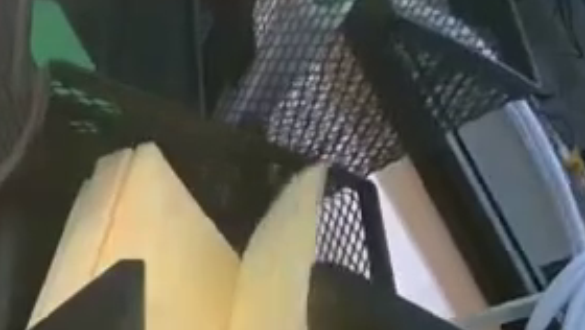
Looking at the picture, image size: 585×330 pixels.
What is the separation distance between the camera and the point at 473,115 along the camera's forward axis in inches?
7.10

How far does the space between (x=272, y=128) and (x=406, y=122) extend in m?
0.040

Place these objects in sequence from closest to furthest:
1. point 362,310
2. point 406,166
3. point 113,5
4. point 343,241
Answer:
point 362,310
point 343,241
point 113,5
point 406,166

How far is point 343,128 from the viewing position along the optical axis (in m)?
0.189

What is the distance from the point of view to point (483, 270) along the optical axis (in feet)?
1.042

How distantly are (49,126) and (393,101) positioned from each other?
83 mm

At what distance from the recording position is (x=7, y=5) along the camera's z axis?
167 mm

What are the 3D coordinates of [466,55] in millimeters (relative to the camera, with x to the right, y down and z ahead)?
(38, -25, 164)

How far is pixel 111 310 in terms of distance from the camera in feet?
0.260

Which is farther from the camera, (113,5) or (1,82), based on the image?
(113,5)

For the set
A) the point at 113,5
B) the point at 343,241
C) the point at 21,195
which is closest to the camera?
the point at 21,195

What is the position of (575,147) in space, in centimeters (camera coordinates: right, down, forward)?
(108.3, -6.7, 290.4)

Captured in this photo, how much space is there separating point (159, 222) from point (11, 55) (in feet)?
0.171

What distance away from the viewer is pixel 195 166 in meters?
0.166

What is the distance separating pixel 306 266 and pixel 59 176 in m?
0.060

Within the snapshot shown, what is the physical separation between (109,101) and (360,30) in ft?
0.188

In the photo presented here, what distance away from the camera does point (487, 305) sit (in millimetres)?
316

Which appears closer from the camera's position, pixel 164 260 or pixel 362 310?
pixel 362 310

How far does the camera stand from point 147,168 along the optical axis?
0.156 meters

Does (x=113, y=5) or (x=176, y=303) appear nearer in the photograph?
(x=176, y=303)

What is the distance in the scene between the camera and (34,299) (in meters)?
0.148

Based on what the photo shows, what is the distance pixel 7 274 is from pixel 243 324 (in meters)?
0.055

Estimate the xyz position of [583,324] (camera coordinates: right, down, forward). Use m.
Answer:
(0.071, 0.040, 0.183)
